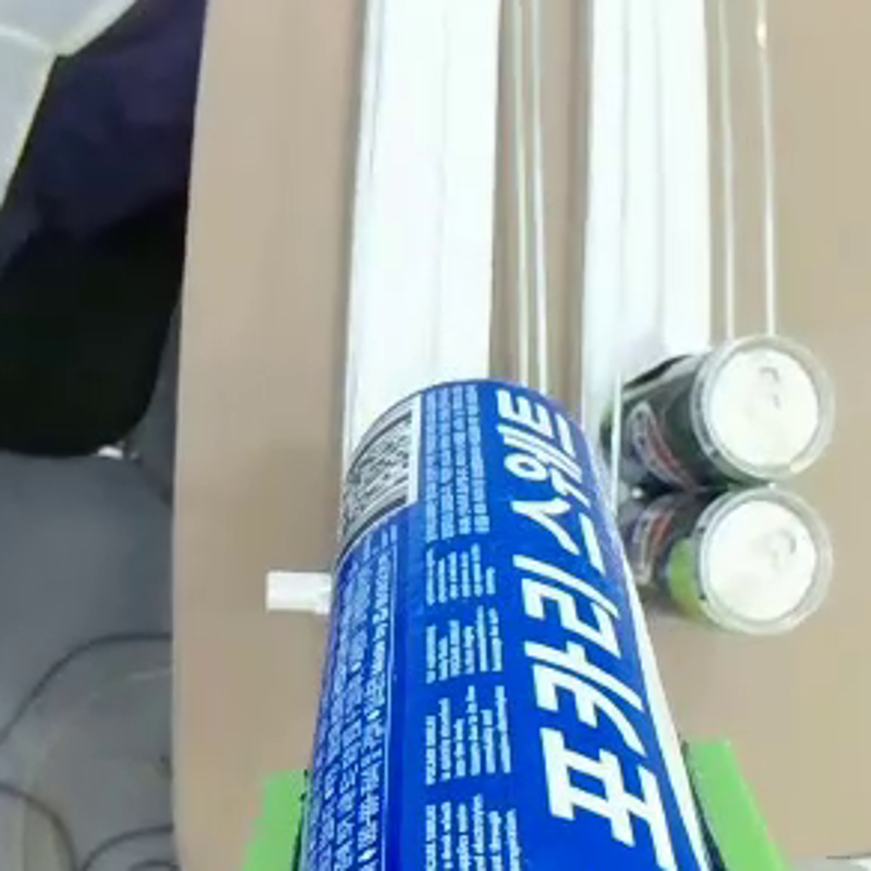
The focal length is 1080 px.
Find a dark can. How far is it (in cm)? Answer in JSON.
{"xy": [738, 413], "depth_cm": 39.0}
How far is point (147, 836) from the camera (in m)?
1.357
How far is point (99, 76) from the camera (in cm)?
87.0
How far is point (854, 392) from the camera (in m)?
0.558
